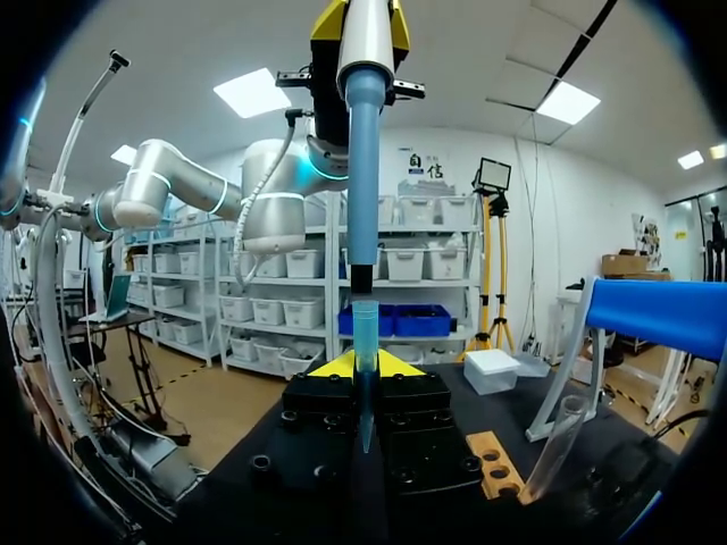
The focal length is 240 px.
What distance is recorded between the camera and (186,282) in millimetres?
2577

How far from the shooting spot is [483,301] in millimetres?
1593

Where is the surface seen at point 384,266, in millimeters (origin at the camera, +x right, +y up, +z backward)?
(124, -6, -1855)

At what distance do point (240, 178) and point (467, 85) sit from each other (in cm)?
272.6

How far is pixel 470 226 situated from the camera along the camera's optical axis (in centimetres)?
171.7

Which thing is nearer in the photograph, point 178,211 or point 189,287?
point 178,211

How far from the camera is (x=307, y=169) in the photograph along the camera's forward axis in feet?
1.11

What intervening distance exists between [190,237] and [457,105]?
311.8cm

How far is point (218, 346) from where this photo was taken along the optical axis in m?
2.18

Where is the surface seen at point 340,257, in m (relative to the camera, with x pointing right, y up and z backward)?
(-0.227, 0.067, -1.920)

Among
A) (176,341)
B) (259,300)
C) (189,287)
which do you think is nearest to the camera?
(259,300)

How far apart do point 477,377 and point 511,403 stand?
0.11 meters

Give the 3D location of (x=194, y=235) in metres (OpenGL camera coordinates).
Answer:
(-1.880, 0.323, -2.089)

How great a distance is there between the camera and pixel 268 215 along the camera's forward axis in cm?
31.2

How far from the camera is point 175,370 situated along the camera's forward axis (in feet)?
5.44

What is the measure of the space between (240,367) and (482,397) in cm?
224.6

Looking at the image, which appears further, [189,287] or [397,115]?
[189,287]

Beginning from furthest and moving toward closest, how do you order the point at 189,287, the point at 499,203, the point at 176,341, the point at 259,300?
the point at 189,287, the point at 176,341, the point at 259,300, the point at 499,203

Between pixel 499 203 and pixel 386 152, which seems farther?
pixel 386 152

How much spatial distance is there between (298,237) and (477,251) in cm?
209.2

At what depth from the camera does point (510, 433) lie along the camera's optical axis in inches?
11.04

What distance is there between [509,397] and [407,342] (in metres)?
1.70

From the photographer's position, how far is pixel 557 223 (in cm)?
213.6
